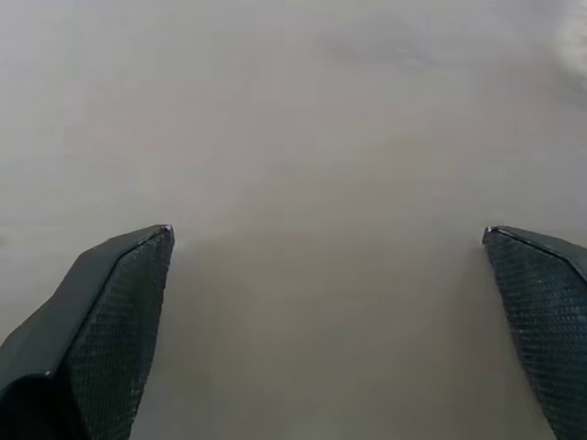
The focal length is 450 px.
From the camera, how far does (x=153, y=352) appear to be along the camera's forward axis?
0.080 meters

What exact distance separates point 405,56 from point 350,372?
100 mm

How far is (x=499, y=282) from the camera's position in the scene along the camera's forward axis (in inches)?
3.81

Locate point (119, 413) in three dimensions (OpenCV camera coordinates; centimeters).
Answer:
(-2.6, 2.9, 6.8)

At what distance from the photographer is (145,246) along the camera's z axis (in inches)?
3.21

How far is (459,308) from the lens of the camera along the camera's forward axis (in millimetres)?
95

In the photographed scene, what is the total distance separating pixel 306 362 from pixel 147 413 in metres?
0.030

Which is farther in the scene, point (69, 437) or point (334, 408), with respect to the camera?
point (334, 408)

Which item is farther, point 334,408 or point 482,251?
point 482,251

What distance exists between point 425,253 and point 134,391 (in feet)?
0.214

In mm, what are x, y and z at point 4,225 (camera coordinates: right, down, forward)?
(-66, 1, 101)

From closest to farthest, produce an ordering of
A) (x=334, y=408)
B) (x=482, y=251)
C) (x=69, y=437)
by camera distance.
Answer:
1. (x=69, y=437)
2. (x=334, y=408)
3. (x=482, y=251)

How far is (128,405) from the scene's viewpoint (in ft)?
0.232

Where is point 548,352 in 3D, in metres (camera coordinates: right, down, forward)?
(0.043, 0.022, 0.077)

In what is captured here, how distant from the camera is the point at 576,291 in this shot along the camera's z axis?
0.071m

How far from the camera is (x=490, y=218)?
0.349ft

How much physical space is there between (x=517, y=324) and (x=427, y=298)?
0.018 m

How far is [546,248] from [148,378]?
0.076 meters

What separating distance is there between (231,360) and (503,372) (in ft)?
0.177

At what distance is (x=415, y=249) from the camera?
10.1 cm

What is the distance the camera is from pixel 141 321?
76 millimetres

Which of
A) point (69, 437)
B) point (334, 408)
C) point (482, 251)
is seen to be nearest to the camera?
point (69, 437)
